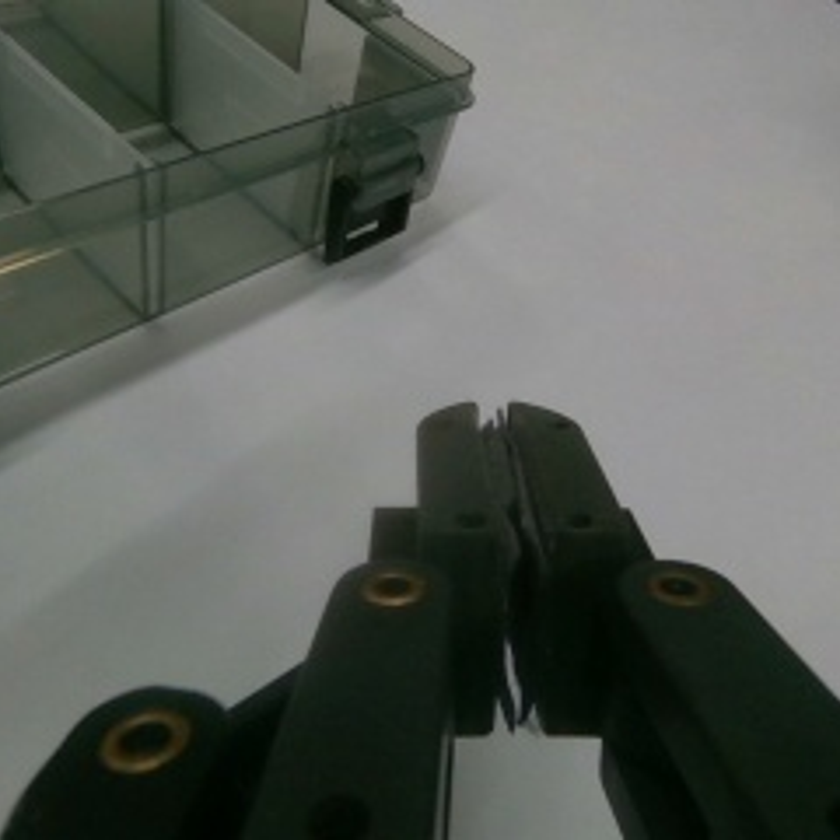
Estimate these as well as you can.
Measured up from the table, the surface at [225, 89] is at 1.0 in.
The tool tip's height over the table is 1.7 in.
